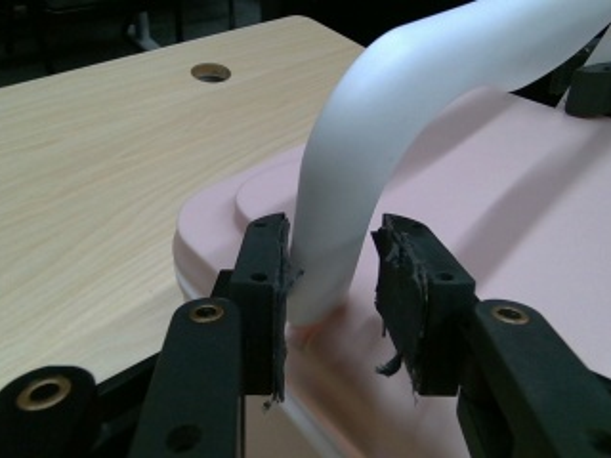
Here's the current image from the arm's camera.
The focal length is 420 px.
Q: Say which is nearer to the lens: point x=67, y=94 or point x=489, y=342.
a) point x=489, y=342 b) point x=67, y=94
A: a) point x=489, y=342
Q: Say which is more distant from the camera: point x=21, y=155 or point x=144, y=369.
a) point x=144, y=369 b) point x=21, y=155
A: b) point x=21, y=155
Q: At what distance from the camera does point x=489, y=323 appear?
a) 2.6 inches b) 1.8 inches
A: a) 2.6 inches
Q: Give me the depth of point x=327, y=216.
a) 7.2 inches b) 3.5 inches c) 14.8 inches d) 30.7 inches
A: b) 3.5 inches
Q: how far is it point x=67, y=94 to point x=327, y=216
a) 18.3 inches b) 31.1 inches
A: a) 18.3 inches
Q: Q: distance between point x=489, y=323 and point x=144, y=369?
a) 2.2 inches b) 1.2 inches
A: a) 2.2 inches
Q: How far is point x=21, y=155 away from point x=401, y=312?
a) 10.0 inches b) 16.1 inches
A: b) 16.1 inches
